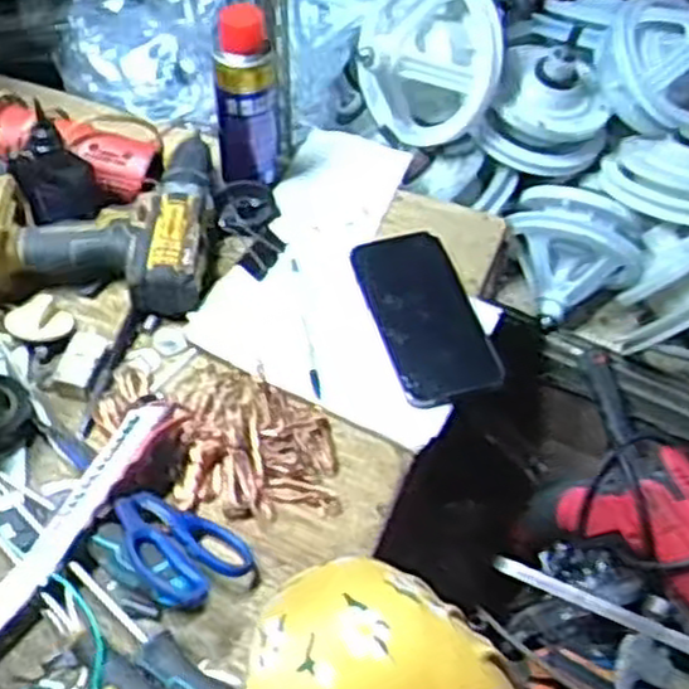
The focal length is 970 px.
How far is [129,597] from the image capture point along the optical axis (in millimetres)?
632

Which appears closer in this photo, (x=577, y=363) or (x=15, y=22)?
(x=577, y=363)

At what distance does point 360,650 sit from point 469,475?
0.460 meters

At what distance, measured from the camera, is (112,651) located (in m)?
0.603

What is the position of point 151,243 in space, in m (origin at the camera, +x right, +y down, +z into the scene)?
(-0.154, -0.080, 0.766)

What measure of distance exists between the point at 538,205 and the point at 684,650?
1.371 feet

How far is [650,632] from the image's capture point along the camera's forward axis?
80.9cm

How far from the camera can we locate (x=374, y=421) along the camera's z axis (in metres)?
0.722

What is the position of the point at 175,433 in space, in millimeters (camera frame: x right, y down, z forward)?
(-124, 66, 707)

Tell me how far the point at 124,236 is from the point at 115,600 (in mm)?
294

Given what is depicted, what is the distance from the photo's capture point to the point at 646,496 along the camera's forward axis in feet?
2.661

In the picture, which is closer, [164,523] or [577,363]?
[164,523]

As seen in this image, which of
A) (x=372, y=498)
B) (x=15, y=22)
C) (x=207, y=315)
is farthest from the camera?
(x=15, y=22)

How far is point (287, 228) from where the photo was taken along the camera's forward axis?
84.4 cm

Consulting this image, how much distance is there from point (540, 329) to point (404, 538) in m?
0.244

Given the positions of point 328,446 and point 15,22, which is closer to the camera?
point 328,446

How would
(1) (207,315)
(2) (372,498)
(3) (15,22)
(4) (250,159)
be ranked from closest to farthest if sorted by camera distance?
(2) (372,498), (1) (207,315), (4) (250,159), (3) (15,22)

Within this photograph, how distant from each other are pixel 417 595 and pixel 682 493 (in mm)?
399

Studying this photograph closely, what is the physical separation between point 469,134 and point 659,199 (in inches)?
7.61

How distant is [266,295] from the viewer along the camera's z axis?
790 millimetres

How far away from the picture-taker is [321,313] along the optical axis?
0.776 m

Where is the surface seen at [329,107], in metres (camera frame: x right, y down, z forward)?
(-0.016, -0.256, 1.044)

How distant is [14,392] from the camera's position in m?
0.712
